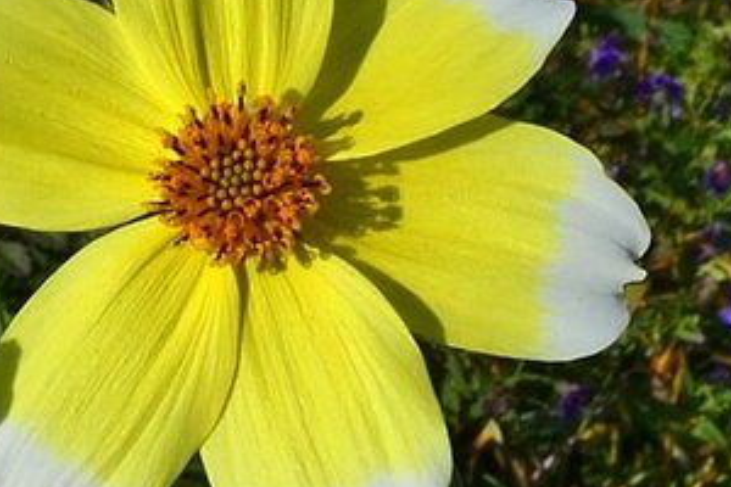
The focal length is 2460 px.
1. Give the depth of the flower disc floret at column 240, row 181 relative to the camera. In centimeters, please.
Close to 16.8 centimeters.
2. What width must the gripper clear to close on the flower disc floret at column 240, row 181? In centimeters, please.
About 1.2 centimeters, judging by the image.
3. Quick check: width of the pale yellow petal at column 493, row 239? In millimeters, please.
Close to 16 millimeters.
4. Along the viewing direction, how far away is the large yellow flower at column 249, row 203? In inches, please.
The camera is 6.7 inches from the large yellow flower at column 249, row 203.
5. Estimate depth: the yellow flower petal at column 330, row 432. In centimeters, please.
Estimated at 16.6 centimeters.
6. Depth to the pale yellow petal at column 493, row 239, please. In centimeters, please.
16.8 centimeters or so.
